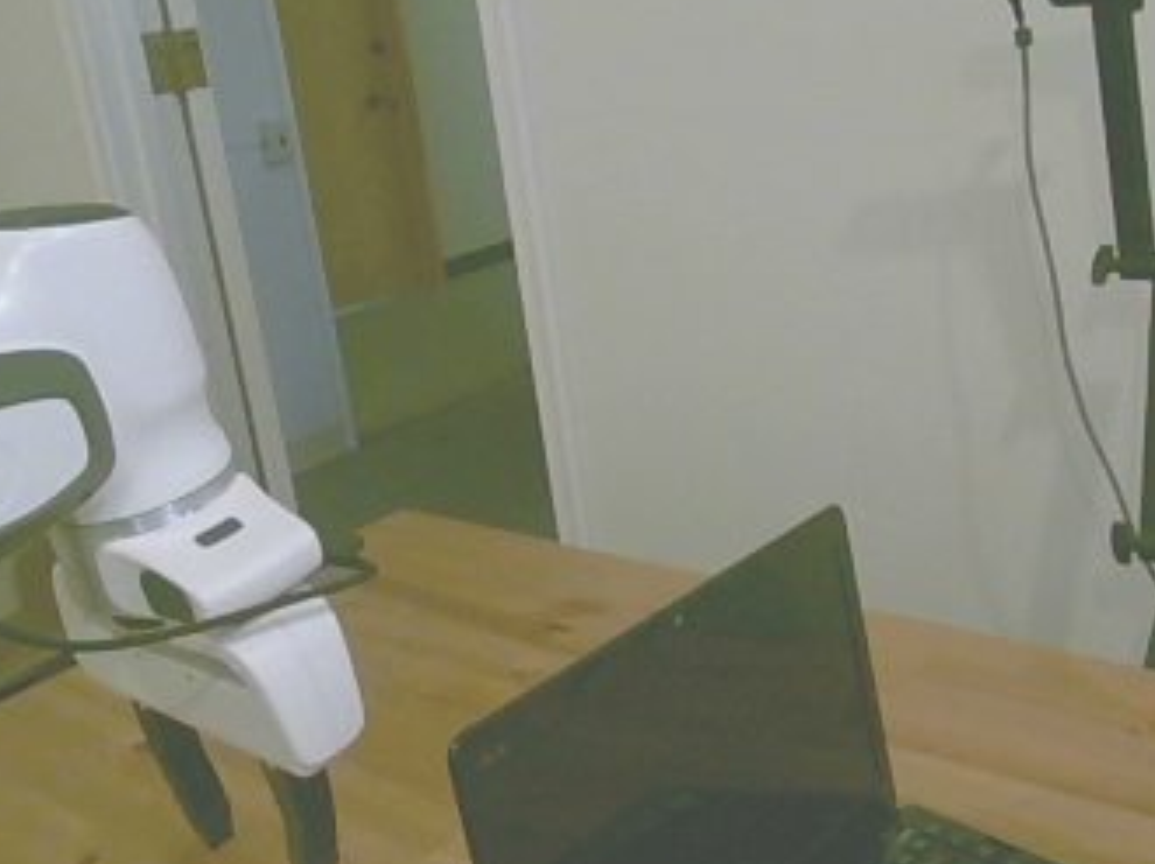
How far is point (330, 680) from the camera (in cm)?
60.1
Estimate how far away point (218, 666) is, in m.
0.619
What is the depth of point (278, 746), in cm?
60.5
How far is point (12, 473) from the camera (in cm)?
52.7
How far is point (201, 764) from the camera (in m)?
0.716
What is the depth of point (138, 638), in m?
0.664
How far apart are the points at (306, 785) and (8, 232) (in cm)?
28.4
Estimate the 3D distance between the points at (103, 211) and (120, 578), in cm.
15.8
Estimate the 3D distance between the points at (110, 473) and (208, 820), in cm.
25.0
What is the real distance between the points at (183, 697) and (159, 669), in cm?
1.9
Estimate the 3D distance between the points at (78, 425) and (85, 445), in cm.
0.9
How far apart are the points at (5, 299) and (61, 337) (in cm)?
2.6
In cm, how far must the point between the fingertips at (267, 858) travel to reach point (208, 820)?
4.2
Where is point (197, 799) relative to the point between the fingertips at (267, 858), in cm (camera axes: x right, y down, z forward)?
-4.0, -2.6, 1.3
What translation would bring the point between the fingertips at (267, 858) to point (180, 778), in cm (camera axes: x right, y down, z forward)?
-4.6, -4.0, 0.5
